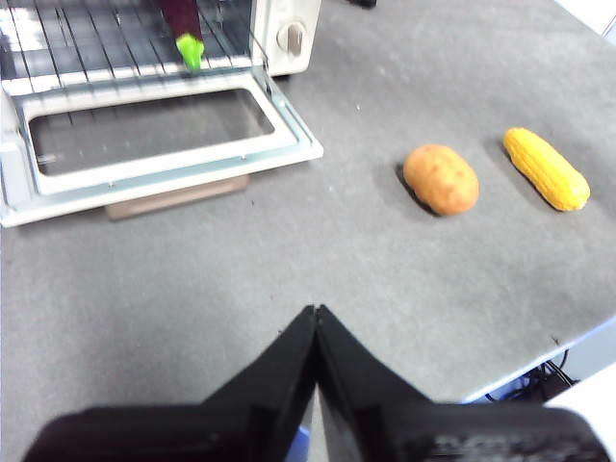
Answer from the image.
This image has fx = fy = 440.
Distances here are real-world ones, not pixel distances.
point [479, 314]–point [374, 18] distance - 55.3 centimeters
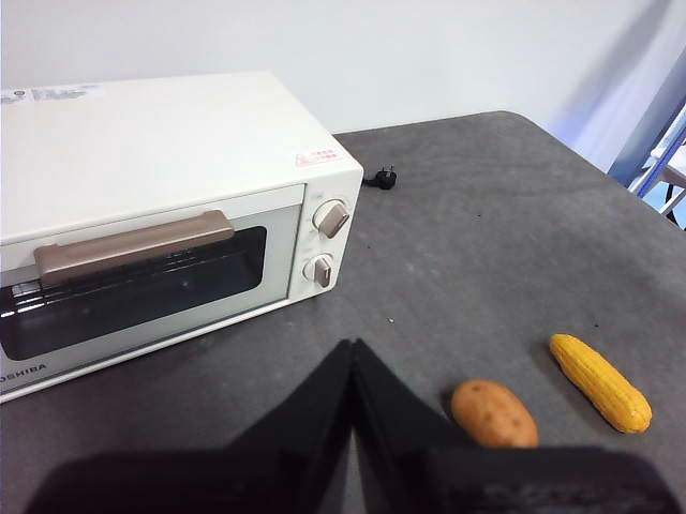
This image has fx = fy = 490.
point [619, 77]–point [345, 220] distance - 118.1 centimeters
